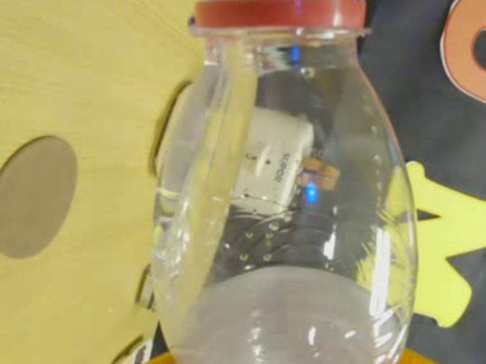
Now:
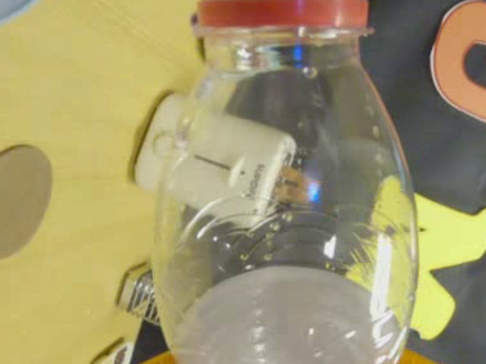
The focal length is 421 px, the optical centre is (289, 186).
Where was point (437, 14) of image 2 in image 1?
[446, 2]
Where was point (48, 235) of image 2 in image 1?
[72, 230]
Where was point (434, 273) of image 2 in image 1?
[449, 260]
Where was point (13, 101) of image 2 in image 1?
[39, 89]
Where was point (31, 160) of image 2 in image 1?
[56, 152]
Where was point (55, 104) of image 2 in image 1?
[81, 92]
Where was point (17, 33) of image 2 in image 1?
[44, 17]
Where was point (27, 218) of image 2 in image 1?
[52, 213]
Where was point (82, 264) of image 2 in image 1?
[105, 261]
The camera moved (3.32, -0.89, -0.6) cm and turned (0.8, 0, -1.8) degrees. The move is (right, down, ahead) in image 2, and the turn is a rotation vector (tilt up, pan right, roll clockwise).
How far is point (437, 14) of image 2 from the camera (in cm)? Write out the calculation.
Match in image 1: (446, 2)
Lens distortion: too large to triangulate
Depth by eye ~ 79.3 cm
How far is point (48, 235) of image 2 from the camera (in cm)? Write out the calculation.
Match in image 1: (72, 230)
Lens distortion: too large to triangulate
Depth by eye ~ 38.7 cm
